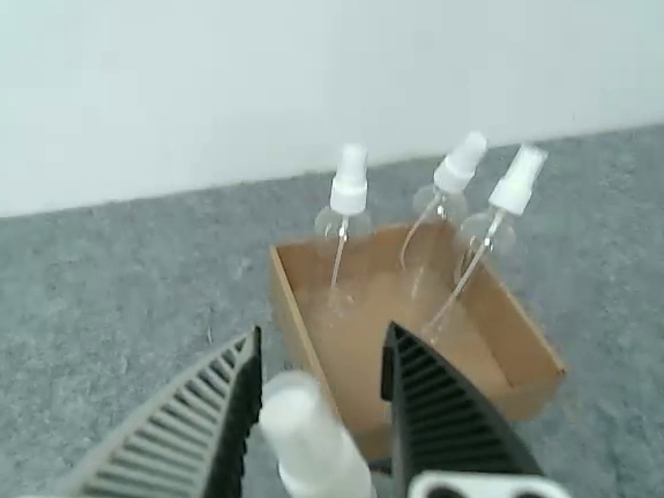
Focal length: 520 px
pixel (76, 361) behind pixel (530, 491) (depth) = 26.0 centimetres
pixel (276, 217) behind pixel (124, 461) (depth) = 34.1 centimetres
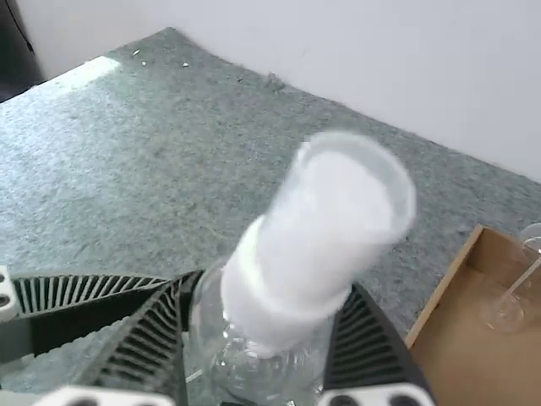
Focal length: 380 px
pixel (505, 222) behind pixel (203, 342) (depth) = 27.2 centimetres
pixel (378, 40) behind pixel (128, 239) (depth) = 7.8 centimetres
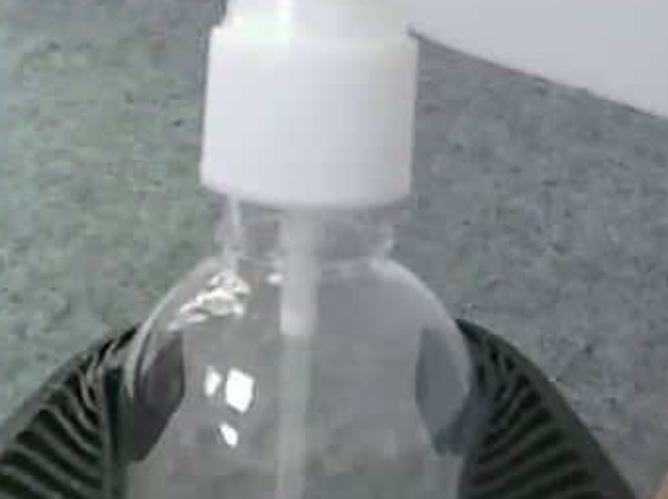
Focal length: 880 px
pixel (565, 108) behind pixel (306, 353) (depth) = 33.7 centimetres
